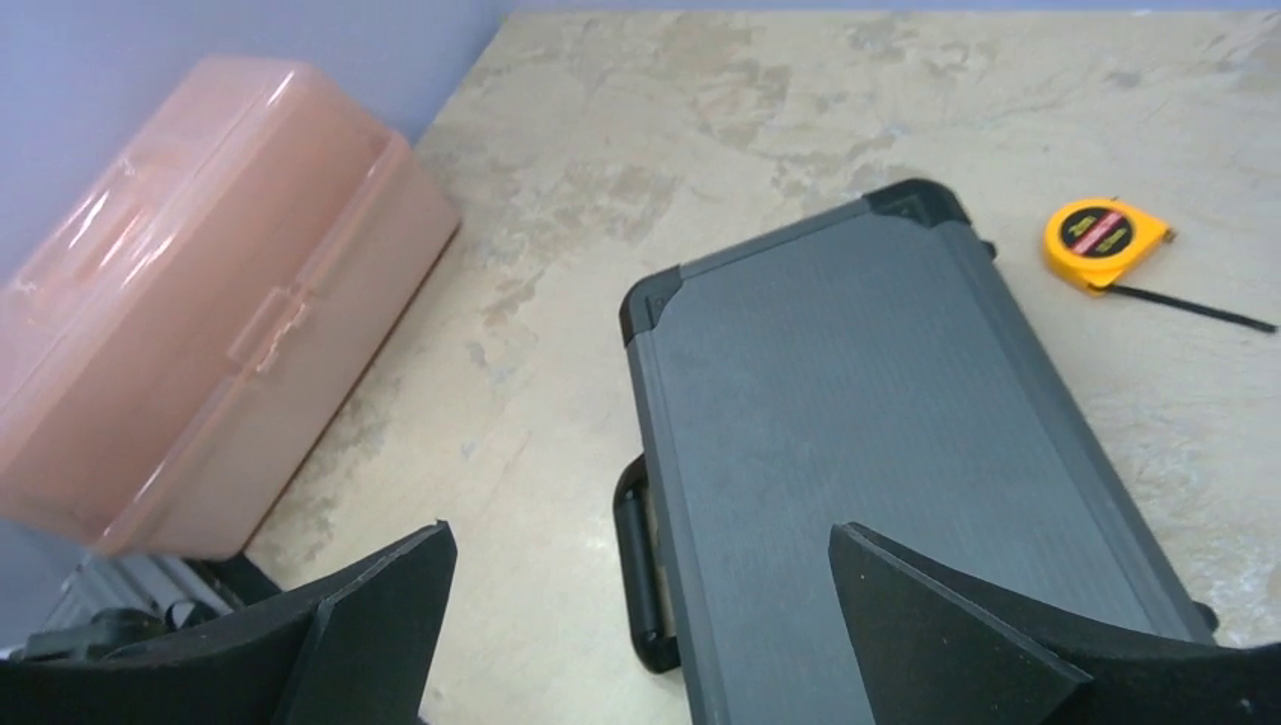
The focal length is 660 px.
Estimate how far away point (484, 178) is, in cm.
71.9
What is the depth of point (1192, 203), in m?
0.417
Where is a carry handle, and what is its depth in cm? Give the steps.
Location: (651, 642)
Edge pixels: (624, 470), (659, 672)
Size in the image = √((659 − 624)² + (672 − 470)²) = 205 px
True size ≈ 13.3 cm
Depth = focal length × true size ÷ size in the image = 660 × 13.3 ÷ 205 = 42.8 cm
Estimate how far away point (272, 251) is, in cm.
53.5
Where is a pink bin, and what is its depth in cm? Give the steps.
Location: (201, 305)
Edge pixels: (46, 529), (345, 95)
Size in the image = √((345 − 46)² + (529 − 95)²) = 527 px
True size ≈ 40.0 cm
Depth = focal length × true size ÷ size in the image = 660 × 40.0 ÷ 527 = 50.1 cm
